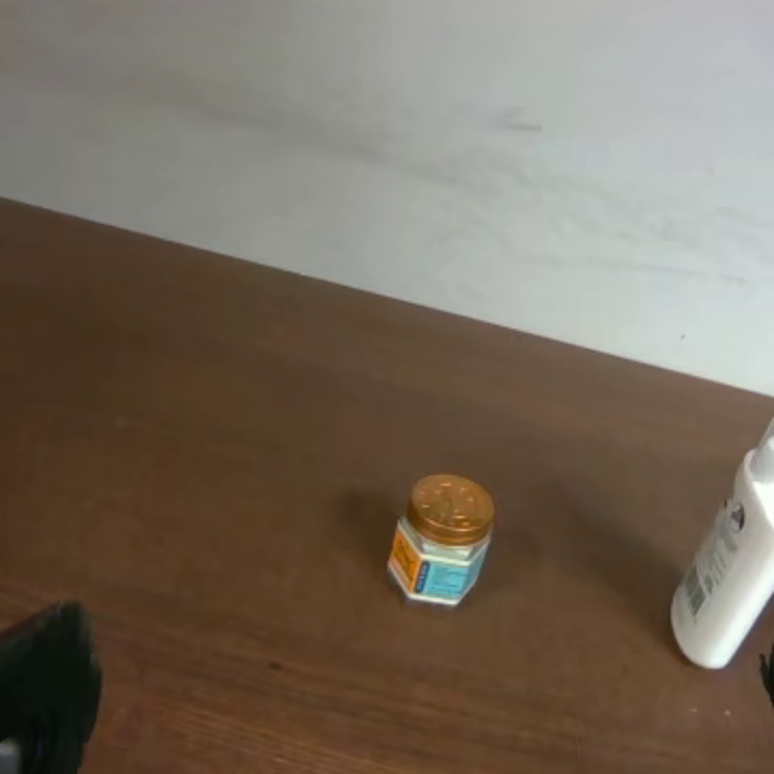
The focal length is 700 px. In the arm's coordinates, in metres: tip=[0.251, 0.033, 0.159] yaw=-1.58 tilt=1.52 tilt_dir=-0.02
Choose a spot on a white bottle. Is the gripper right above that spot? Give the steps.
White bottle: at (751, 540)
Where the gripper would land: below the picture
Offset right in the picture ~ 0.152 m
Offset up in the picture ~ 0.154 m
Picture right, in the arm's axes = (cos(yaw), sin(yaw)) = (cos(-1.58), sin(-1.58)) = (-0.009, -1.000)
Picture up, in the arm's axes = (-sin(yaw), cos(yaw)) = (1.000, -0.009)
Move = offset right * picture right + offset up * picture up = 0.152 * (-0.009, -1.000) + 0.154 * (1.000, -0.009) = (0.153, -0.153) m
New position = tip + move = (0.251, 0.033) + (0.153, -0.153) = (0.404, -0.120) m
Length of the move = sqrt(0.153**2 + (-0.153)**2) = 0.216 m
Lined up (within 0.02 m)? 0.216 >= 0.02, so no
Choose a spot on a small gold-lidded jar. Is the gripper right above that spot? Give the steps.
Small gold-lidded jar: at (443, 540)
Where the gripper would land: below the picture
Offset right in the picture ~ 0.029 m
Offset up in the picture ~ 0.164 m
Picture right, in the arm's axes = (cos(yaw), sin(yaw)) = (cos(-1.58), sin(-1.58)) = (-0.009, -1.000)
Picture up, in the arm's axes = (-sin(yaw), cos(yaw)) = (1.000, -0.009)
Move = offset right * picture right + offset up * picture up = 0.029 * (-0.009, -1.000) + 0.164 * (1.000, -0.009) = (0.164, -0.030) m
New position = tip + move = (0.251, 0.033) + (0.164, -0.030) = (0.415, 0.003) m
Length of the move = sqrt(0.164**2 + (-0.030)**2) = 0.167 m
Lined up (within 0.02 m)? 0.167 >= 0.02, so no
